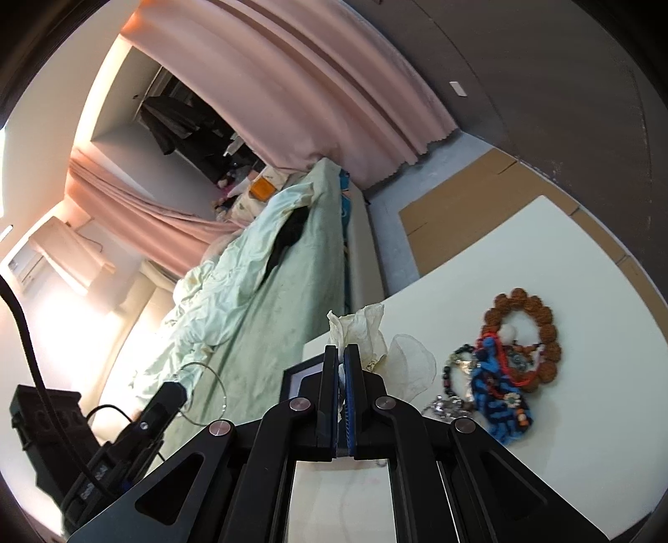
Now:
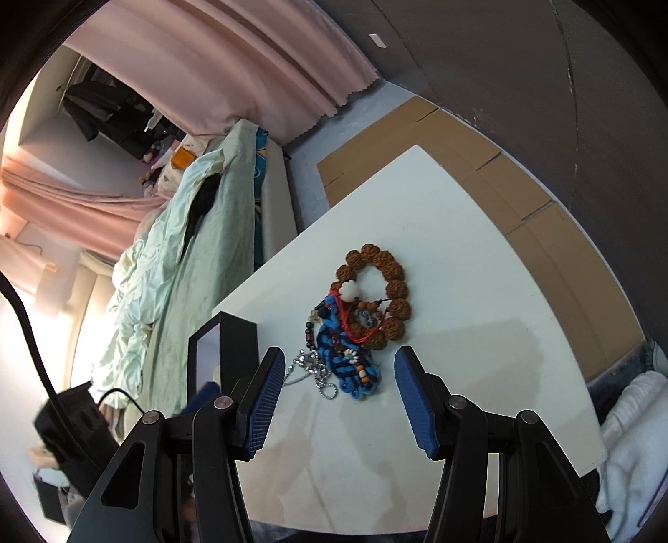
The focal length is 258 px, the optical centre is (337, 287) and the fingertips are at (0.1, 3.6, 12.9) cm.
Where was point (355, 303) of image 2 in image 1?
[513, 346]
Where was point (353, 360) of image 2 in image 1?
[514, 404]
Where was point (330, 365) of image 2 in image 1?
[484, 411]
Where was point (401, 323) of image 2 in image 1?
[555, 366]
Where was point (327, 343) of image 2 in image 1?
[481, 387]
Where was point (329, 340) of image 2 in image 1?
[484, 385]
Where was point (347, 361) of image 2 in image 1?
[503, 406]
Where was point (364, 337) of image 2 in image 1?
[525, 380]
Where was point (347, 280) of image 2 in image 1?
[499, 323]
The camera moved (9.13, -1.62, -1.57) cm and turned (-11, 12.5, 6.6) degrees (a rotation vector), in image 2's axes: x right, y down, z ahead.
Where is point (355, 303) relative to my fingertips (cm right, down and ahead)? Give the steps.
Same point in image 1: (513, 346)
Lens distortion: too large to triangulate
Estimated depth ≈ 22.7 cm
Right of the camera = (x - centre x) × depth / focal length = (355 - 337) × 22.7 / 258 = 1.6 cm
Down from the camera = (y - centre y) × depth / focal length = (303 - 287) × 22.7 / 258 = 1.4 cm
From the fingertips = (right, down, depth) - fingertips = (1.6, 1.4, 22.7) - (0.1, 3.6, 12.9) = (1.5, -2.2, 9.8) cm
If I closed now, would that point be between the fingertips? no
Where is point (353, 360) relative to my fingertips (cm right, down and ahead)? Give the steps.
Same point in image 1: (514, 404)
Lens distortion: too large to triangulate
Estimated depth ≈ 19.7 cm
Right of the camera = (x - centre x) × depth / focal length = (353 - 337) × 19.7 / 258 = 1.2 cm
Down from the camera = (y - centre y) × depth / focal length = (360 - 287) × 19.7 / 258 = 5.6 cm
From the fingertips = (right, down, depth) - fingertips = (1.2, 5.6, 19.7) - (0.1, 3.6, 12.9) = (1.1, 2.0, 6.8) cm
If I closed now, would that point be between the fingertips? no
